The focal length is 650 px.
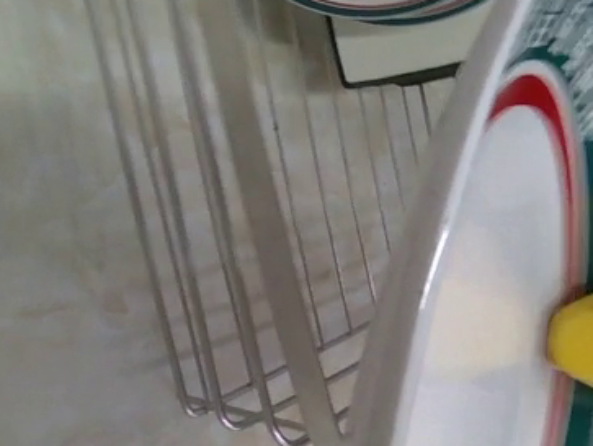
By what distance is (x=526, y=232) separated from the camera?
15.7 centimetres

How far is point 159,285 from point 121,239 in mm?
26

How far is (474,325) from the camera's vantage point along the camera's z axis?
14.5 centimetres

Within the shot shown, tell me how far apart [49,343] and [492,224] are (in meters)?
0.180

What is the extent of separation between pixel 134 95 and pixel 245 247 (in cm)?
9.4

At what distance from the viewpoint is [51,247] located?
0.842 feet

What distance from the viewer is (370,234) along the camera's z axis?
1.451 feet

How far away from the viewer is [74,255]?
264 millimetres

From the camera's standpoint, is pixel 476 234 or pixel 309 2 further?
pixel 309 2

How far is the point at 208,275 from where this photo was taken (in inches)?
12.59

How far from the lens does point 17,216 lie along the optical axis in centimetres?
24.8

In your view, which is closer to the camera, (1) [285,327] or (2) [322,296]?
(1) [285,327]

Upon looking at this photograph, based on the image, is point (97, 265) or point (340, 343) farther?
point (340, 343)

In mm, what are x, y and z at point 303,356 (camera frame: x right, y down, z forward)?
(2, 41, 193)

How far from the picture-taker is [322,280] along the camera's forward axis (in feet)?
1.285

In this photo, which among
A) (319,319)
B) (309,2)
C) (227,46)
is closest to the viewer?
(227,46)

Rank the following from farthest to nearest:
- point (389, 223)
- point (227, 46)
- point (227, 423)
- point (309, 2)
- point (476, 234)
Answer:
point (389, 223), point (309, 2), point (227, 423), point (227, 46), point (476, 234)

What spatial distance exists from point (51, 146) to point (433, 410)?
0.195 m

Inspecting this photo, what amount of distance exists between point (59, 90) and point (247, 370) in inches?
6.19

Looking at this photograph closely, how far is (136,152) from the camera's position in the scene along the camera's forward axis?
0.298 m

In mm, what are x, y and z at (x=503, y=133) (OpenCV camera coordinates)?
(44, -19, 136)

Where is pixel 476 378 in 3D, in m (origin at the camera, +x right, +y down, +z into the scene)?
(0.043, 0.037, 0.148)

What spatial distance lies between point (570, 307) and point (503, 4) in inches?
4.40
